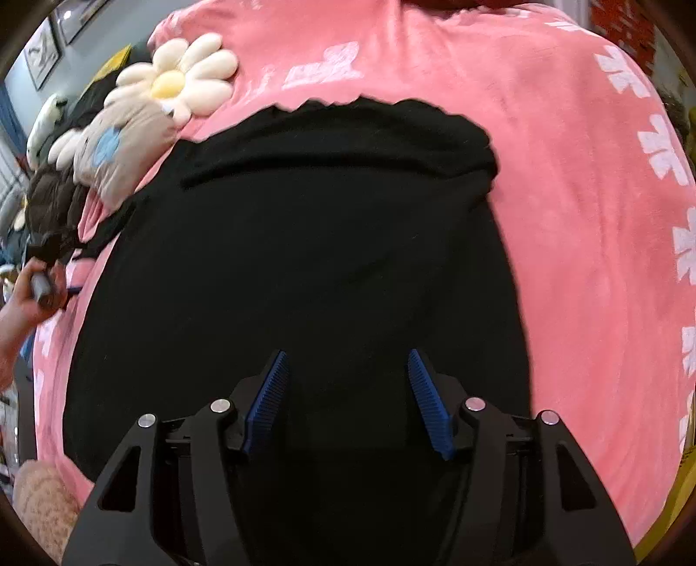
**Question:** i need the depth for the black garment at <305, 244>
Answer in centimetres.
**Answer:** ~17.0 cm

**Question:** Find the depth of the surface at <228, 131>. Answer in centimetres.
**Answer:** ~31.7 cm

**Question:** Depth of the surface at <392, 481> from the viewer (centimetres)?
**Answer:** ~9.3 cm

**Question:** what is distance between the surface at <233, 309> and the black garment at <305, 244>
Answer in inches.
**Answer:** ~2.4 in

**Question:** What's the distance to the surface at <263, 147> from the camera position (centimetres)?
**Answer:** ~25.6 cm

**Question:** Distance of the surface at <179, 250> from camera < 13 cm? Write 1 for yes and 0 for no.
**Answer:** 0

